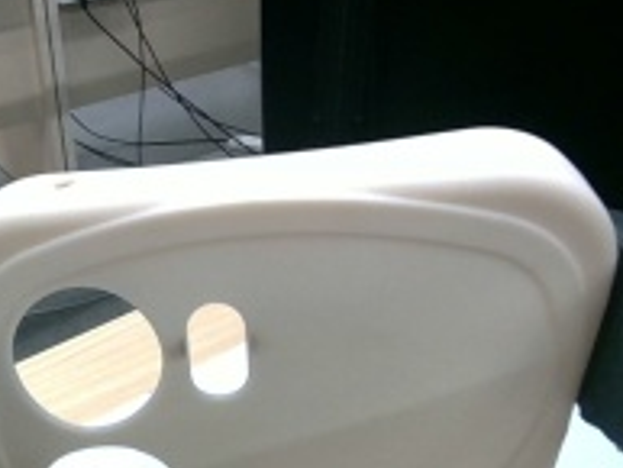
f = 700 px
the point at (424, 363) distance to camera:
3.5 inches
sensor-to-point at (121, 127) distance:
88.3 inches
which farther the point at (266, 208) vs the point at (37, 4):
the point at (37, 4)
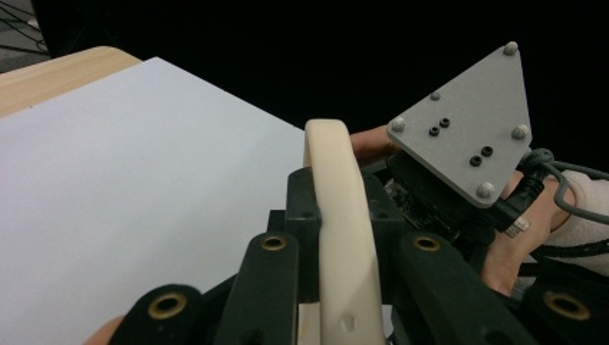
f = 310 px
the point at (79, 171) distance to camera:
12.1 inches
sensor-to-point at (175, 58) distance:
46.4 inches
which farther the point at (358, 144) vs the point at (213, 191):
the point at (213, 191)
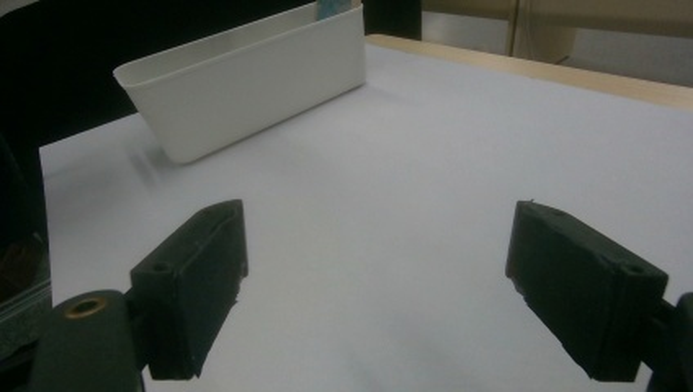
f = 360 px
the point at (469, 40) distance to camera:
98.6 inches
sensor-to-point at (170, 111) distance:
13.5 inches
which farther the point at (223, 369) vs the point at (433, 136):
the point at (433, 136)
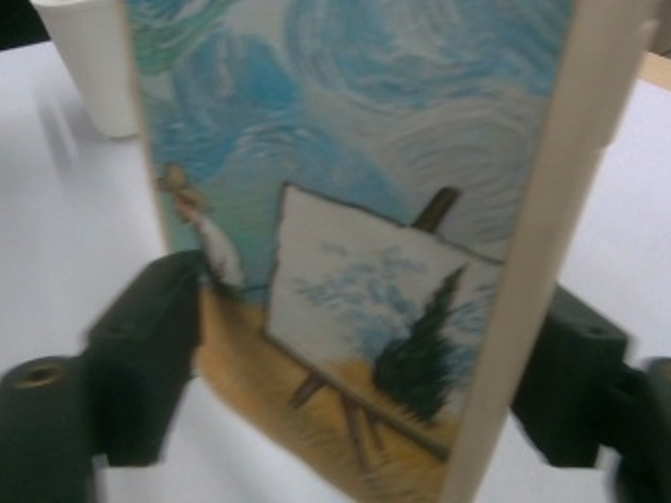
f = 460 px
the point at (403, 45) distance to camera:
2.4 inches
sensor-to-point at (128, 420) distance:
2.6 inches
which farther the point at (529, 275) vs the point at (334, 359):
the point at (334, 359)
